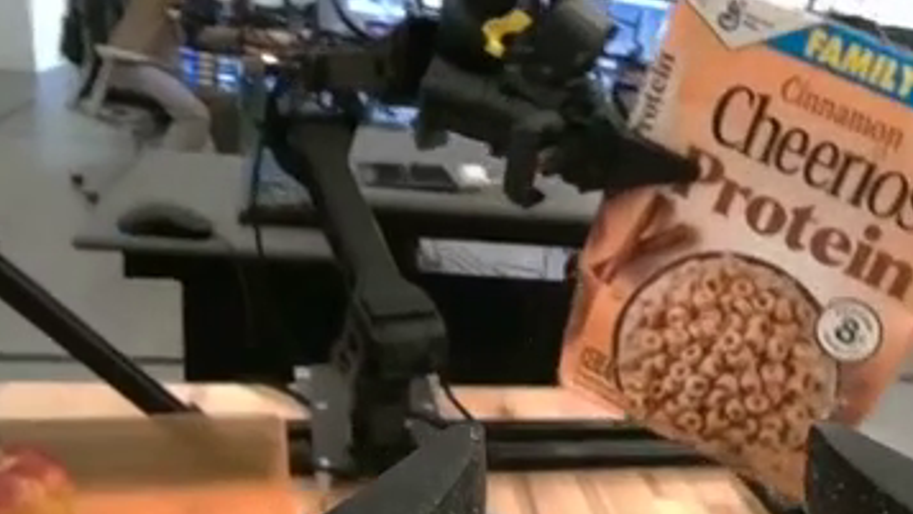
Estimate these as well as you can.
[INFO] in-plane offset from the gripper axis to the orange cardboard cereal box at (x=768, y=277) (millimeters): right 112 and down 114
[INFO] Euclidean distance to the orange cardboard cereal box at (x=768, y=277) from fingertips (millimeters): 450
